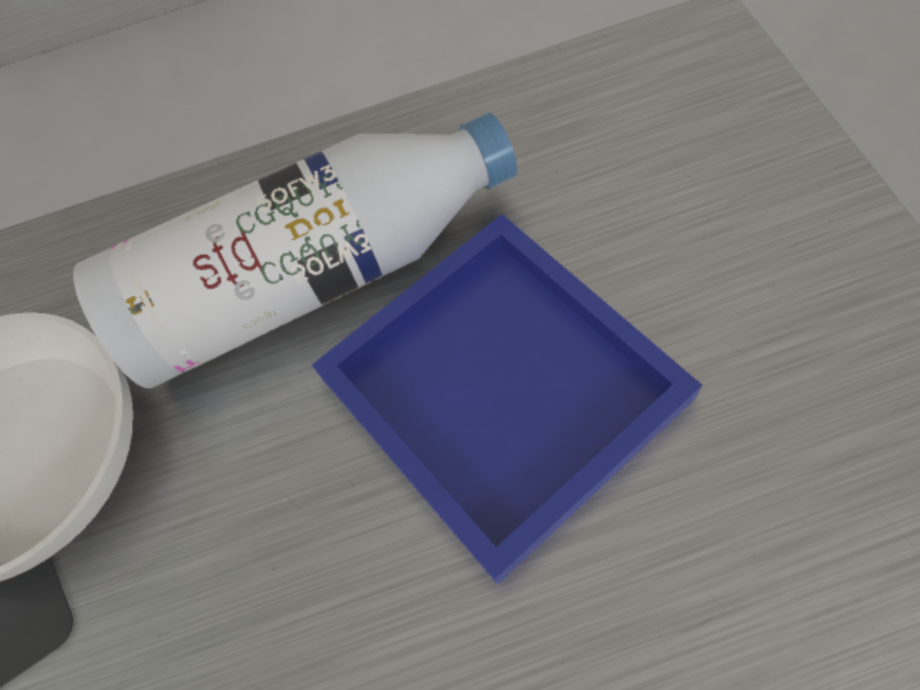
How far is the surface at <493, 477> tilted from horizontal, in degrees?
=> 0 deg
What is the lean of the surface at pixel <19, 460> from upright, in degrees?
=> 90 deg
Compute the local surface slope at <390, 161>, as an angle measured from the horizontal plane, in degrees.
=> 27 deg
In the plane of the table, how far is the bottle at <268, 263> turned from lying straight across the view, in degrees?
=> 27 deg
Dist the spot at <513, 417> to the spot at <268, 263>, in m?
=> 0.113 m
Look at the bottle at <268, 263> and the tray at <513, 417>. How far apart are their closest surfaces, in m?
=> 0.007 m
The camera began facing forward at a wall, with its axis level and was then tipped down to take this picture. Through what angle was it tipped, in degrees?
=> 63 deg
